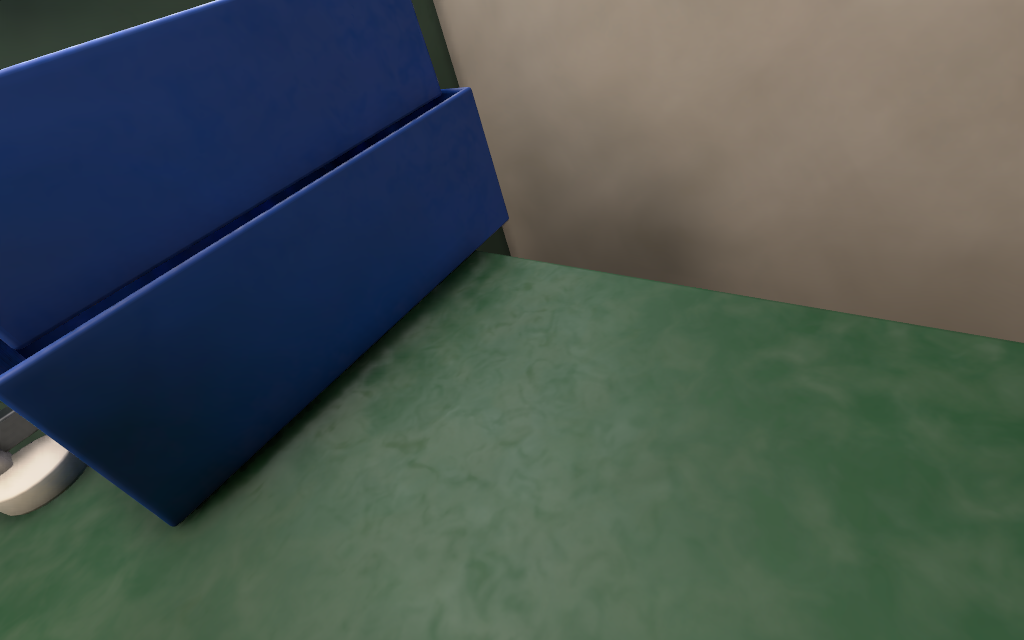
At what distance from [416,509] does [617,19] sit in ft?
4.09

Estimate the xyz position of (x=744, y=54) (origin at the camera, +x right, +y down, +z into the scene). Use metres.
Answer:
(0.524, -0.599, 1.122)

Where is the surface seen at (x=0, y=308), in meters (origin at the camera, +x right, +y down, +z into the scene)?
(-0.412, -0.009, 0.400)

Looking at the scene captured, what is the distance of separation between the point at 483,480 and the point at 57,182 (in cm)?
44.1

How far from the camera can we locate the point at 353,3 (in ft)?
1.91

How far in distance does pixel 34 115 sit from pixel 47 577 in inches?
17.85

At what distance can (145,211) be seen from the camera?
1.521ft

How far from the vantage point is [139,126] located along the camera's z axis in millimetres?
447

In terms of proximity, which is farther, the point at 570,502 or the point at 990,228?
the point at 990,228

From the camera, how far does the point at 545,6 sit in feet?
4.30

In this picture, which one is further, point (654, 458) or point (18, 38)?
point (18, 38)

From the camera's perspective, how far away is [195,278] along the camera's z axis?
0.48 meters

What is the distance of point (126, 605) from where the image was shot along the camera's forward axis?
46.2cm

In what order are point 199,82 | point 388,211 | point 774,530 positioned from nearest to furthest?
point 774,530 < point 199,82 < point 388,211

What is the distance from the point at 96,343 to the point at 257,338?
13.9 centimetres

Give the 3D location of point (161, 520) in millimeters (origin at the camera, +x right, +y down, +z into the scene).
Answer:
(-374, 214, 531)

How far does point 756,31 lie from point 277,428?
1212mm

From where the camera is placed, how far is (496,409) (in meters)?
0.53

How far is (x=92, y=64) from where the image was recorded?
41.4 cm

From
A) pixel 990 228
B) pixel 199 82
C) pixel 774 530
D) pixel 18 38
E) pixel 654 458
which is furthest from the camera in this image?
pixel 990 228

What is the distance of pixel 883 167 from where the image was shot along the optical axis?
3.639ft

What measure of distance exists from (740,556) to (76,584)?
620 mm

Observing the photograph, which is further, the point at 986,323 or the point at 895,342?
the point at 986,323
